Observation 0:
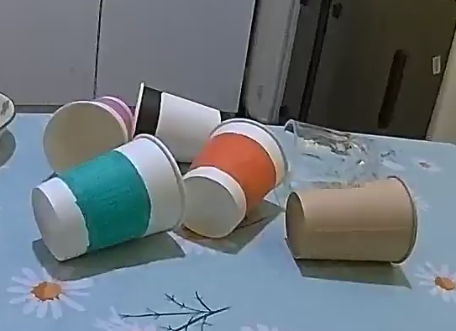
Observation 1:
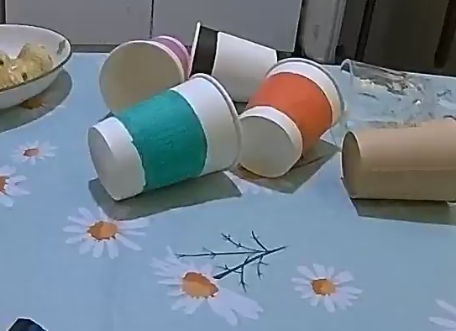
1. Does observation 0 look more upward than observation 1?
Yes
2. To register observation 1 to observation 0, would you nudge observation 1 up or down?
Down
